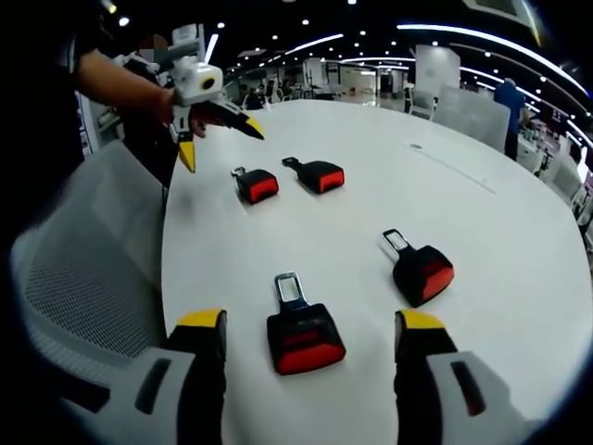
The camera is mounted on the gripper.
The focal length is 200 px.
Next: depth of pixel (x=261, y=92) minus depth of pixel (x=380, y=348). Answer: Roughly 4547 millimetres
Next: depth of pixel (x=388, y=90) minus depth of pixel (x=405, y=320). Answer: Roughly 4387 millimetres
Next: depth of pixel (x=266, y=65) minus depth of pixel (x=146, y=319). Answer: Roughly 4378 millimetres
Depth estimate for pixel (x=188, y=172), please. Answer: Roughly 423 millimetres
Please give distance of pixel (x=188, y=172) from pixel (x=266, y=65). Answer: Roughly 6520 millimetres
What distance separates pixel (x=380, y=348) from pixel (x=405, y=320)? Answer: Roughly 69 millimetres
What's the length of the vector from pixel (x=261, y=92) to pixel (x=388, y=90)? Answer: Roughly 3828 millimetres
